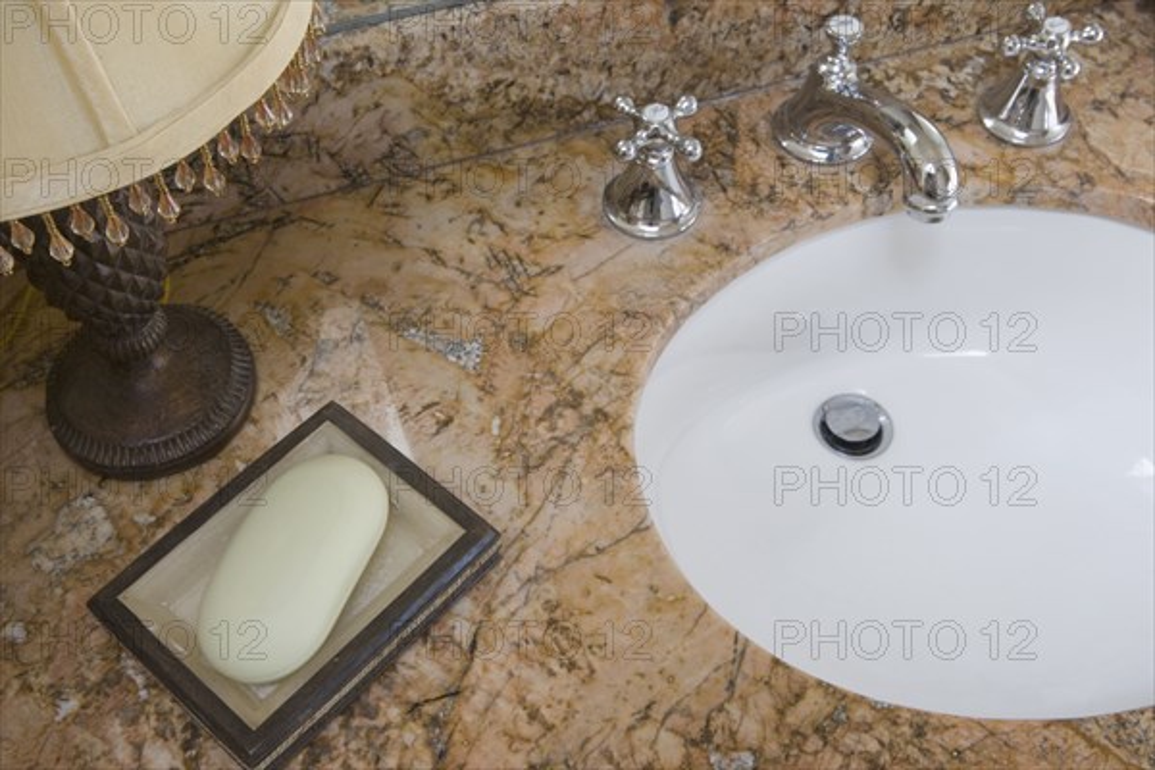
A grasp on the bar of soap located at <291, 568> requires a jaw opening of about 2.9 in.
A gripper closing on the chrome faucet located at <863, 120> needs an opening of about 2.4 in.
The real width of the bronze lamp base located at <139, 362> is roughly 4.8 in.
The camera is separated from the chrome faucet located at <863, 120> by 48.4 in.
The camera sees the chrome drain stopper located at <853, 426> at a depth of 53.7 in.
Side to side, the width of the chrome drain stopper located at <853, 426> is about 2.3 in.
Relative to the camera, the bar of soap located at <291, 568> sits at a depth of 41.7 in.
